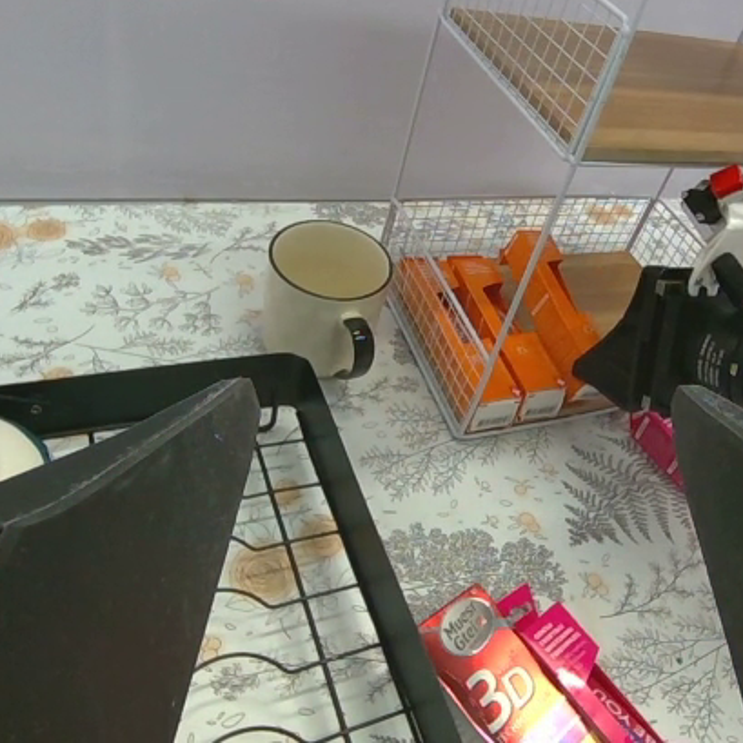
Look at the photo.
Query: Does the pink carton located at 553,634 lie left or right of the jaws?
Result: right
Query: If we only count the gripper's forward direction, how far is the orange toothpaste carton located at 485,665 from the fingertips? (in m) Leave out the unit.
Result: 0.014
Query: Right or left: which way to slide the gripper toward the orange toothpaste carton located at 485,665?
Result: right
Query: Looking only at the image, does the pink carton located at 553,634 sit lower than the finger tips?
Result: yes
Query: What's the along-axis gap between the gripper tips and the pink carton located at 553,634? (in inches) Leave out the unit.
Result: 1.4
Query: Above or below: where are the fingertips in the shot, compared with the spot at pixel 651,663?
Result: above
